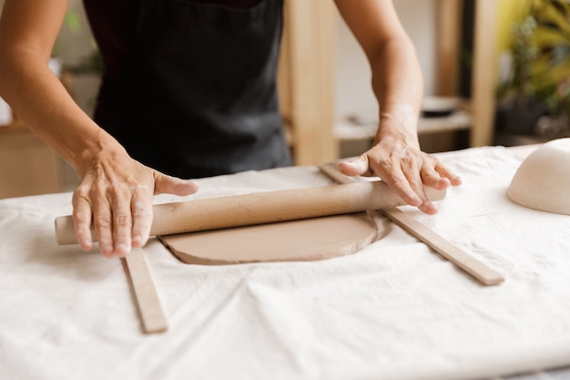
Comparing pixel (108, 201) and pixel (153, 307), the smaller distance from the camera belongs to pixel (153, 307).
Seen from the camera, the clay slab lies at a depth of 100 cm.
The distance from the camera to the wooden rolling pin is 104 cm.
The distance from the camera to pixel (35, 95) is 111 cm.
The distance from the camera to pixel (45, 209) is 112 cm.
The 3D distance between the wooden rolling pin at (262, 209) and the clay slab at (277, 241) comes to 5 cm.
